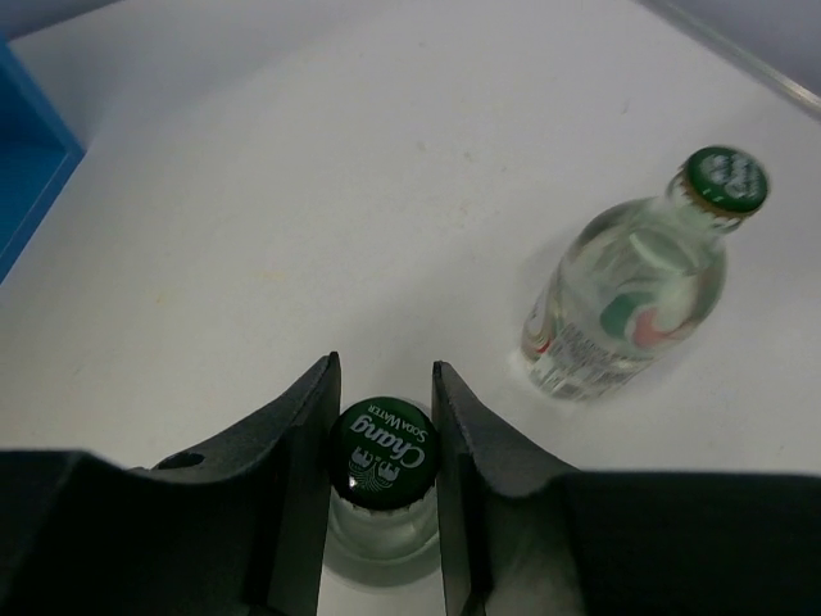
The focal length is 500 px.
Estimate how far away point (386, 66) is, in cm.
42.5
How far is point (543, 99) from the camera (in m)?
0.416
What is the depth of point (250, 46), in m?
0.428
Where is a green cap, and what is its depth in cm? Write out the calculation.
Location: (382, 439)
Edge pixels: (384, 397), (384, 510)
Size in pixels = 510 − 397 = 113 px
Real size ≈ 2.6 cm
Distance = focal length × real size ÷ size in pixels = 500 × 2.6 ÷ 113 = 11.5 cm
